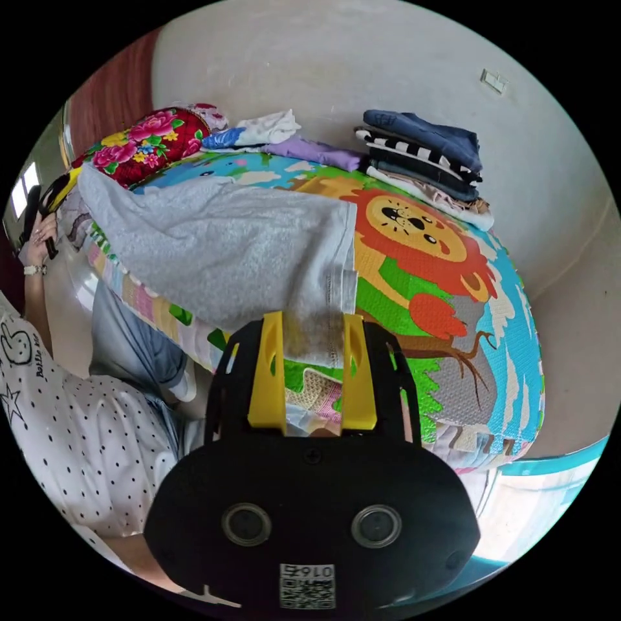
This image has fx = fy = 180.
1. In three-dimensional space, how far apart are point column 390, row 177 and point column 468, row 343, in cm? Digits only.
65.4
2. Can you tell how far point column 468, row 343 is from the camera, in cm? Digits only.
23.6
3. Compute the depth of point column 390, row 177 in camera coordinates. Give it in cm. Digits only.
54.1
